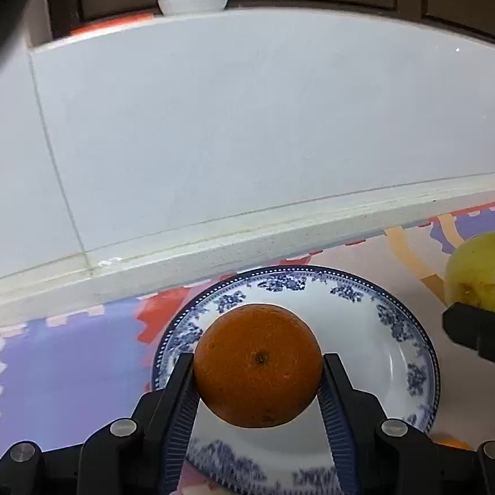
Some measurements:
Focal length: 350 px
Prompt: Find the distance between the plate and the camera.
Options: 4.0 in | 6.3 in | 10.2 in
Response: 10.2 in

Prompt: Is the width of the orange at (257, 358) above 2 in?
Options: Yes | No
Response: No

